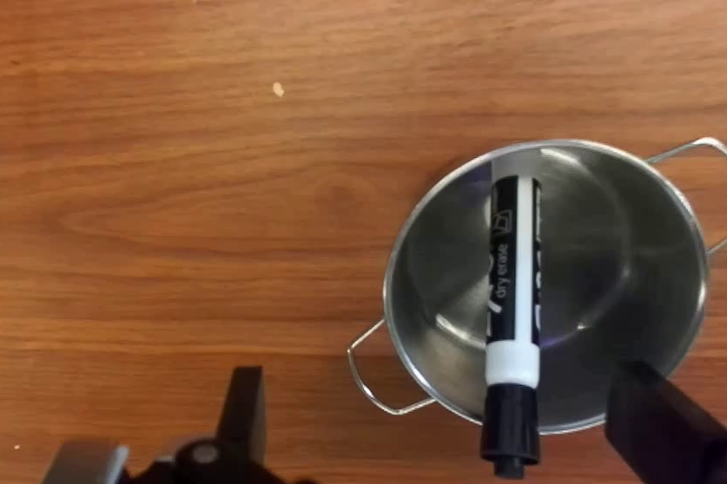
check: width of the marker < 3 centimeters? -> Yes
